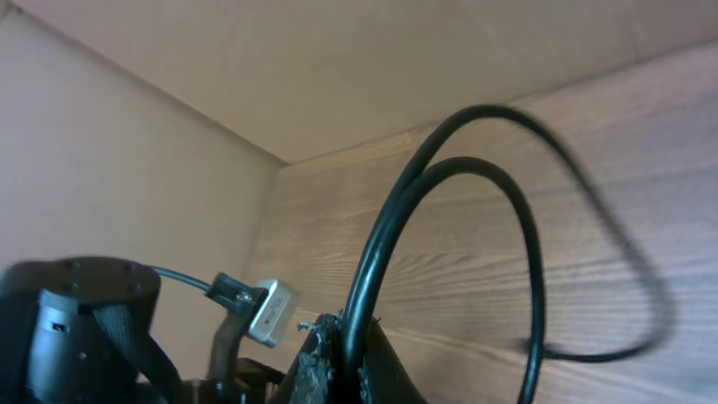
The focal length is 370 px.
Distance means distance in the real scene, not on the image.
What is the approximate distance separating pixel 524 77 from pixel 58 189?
89.6 centimetres

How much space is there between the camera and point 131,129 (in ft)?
2.74

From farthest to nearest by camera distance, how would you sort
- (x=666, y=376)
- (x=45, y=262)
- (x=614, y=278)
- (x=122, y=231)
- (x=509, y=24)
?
(x=122, y=231) > (x=509, y=24) > (x=614, y=278) > (x=666, y=376) > (x=45, y=262)

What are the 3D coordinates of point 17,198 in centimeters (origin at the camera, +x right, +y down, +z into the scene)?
(-65.6, -0.4, 69.9)

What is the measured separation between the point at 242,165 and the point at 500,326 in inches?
31.21

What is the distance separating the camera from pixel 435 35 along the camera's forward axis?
1.626 feet

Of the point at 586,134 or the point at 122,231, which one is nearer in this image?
the point at 586,134

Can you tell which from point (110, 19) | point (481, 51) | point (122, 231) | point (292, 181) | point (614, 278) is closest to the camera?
point (614, 278)

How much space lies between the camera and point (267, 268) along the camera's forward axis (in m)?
0.92

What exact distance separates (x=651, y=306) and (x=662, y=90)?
0.836 feet

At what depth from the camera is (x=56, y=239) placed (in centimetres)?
73.2

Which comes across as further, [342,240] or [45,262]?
[342,240]

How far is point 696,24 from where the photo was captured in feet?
1.31

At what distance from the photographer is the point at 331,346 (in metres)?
0.07

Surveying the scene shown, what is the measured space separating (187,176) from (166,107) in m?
0.18

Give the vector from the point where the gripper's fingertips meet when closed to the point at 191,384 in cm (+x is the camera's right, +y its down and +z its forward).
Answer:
(-10.3, 8.1, 13.2)

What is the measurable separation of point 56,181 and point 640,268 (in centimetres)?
98.9

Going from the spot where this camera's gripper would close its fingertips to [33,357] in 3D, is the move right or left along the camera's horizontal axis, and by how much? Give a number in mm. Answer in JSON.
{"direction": "left", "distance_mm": 149}

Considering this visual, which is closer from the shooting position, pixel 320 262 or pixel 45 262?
pixel 45 262

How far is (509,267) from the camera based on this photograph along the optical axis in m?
0.48

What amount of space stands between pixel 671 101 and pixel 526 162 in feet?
0.56

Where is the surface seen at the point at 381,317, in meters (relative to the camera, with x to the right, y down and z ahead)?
(0.044, 0.194, 0.603)

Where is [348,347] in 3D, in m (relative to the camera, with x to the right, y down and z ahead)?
(-0.002, 0.031, 0.076)

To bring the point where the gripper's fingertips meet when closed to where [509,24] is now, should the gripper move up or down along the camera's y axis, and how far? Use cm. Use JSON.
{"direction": "up", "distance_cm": 25.5}

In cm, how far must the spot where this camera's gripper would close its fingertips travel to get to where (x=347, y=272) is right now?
61.9

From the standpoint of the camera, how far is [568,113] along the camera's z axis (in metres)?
0.50

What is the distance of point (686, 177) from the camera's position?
1.248ft
